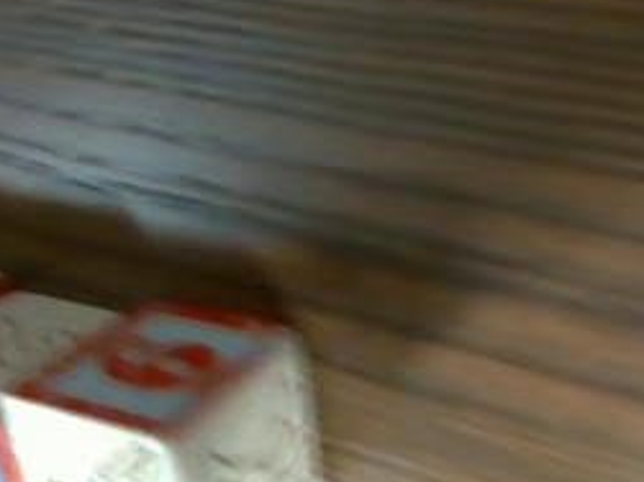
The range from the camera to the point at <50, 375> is 11.3cm.
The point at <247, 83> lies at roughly 11.1cm from the camera.
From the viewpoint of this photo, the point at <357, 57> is 10.2cm away.
